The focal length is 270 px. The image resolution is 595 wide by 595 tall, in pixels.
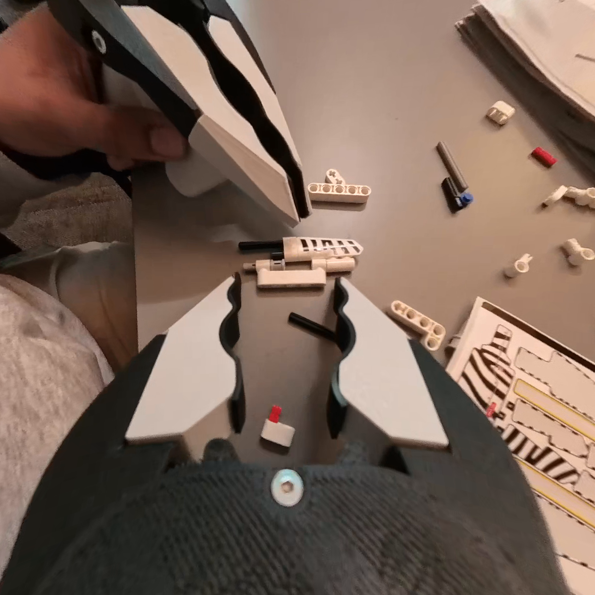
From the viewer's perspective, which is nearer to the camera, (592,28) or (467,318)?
(467,318)

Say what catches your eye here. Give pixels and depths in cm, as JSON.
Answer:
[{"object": "loose black pin", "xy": [310, 326], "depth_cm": 14.9}, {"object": "red pin", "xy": [275, 414], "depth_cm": 13.4}]

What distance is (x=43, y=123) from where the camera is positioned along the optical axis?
126mm

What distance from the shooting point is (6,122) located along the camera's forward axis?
0.126 m

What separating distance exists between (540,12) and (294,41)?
0.192 metres

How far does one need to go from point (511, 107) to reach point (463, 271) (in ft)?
0.430

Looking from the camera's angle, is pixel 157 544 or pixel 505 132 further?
pixel 505 132

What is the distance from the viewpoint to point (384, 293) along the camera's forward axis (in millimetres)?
160

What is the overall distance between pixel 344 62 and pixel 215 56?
136 millimetres

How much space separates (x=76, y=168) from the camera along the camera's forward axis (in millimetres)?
167

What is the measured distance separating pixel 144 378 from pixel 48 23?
0.164 meters

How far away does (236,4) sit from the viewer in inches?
9.01

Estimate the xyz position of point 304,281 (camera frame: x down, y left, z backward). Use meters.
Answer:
(-0.009, -0.004, -0.152)

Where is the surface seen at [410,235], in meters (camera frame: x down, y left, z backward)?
(-0.039, -0.071, -0.172)

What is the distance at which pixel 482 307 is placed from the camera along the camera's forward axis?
0.155 m

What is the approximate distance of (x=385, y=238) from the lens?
171 millimetres

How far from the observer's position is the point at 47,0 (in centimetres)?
8.9

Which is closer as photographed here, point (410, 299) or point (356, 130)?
point (410, 299)
